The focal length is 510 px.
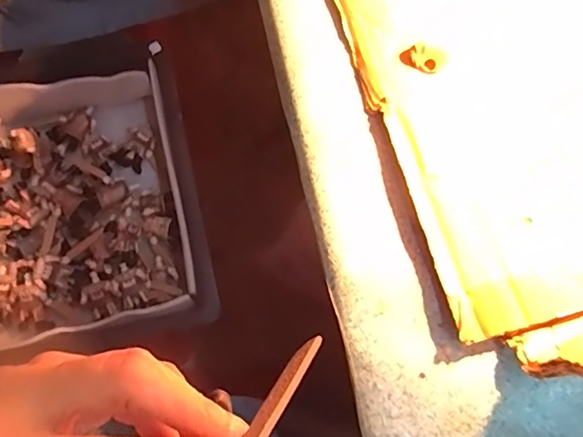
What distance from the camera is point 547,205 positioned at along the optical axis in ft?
0.955

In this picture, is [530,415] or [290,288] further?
[290,288]

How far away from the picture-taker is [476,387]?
0.275 meters

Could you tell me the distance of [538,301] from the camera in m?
0.275

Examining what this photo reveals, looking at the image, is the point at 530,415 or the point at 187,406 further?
the point at 530,415

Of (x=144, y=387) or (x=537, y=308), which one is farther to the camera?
(x=537, y=308)

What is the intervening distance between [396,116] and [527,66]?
0.292 feet

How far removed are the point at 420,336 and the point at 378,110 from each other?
13.2 centimetres

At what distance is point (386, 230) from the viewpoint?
0.297 meters

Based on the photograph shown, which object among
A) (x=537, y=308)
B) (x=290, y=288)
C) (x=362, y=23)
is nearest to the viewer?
(x=537, y=308)

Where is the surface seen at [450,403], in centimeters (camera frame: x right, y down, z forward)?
(8.4, 9.7, 27.2)

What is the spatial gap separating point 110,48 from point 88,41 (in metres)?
0.032

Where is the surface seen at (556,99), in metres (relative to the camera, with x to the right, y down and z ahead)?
(0.159, -0.071, 0.309)

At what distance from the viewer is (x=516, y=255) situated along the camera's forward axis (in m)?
0.283

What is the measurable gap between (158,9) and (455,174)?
49.0cm

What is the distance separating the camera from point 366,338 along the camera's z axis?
11.03 inches

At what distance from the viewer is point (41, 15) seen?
2.087ft

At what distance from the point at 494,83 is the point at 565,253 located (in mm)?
108

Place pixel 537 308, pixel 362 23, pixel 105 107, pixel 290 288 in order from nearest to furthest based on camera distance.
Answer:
pixel 537 308 → pixel 362 23 → pixel 105 107 → pixel 290 288

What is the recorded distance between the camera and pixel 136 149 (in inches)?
23.26

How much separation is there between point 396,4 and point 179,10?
0.379 meters

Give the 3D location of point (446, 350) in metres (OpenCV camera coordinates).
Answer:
(0.084, 0.071, 0.280)

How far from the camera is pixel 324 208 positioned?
0.296 metres
